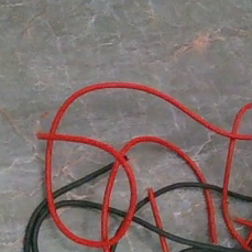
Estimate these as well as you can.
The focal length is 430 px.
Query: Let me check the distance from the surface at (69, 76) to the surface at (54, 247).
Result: around 102 mm
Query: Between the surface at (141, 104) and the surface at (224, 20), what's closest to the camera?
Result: the surface at (141, 104)
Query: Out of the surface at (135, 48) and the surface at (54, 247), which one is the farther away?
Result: the surface at (135, 48)
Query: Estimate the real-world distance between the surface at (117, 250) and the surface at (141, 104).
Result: around 94 mm
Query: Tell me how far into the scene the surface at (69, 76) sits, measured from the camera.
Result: around 269 mm
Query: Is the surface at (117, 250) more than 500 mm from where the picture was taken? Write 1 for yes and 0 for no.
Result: 0
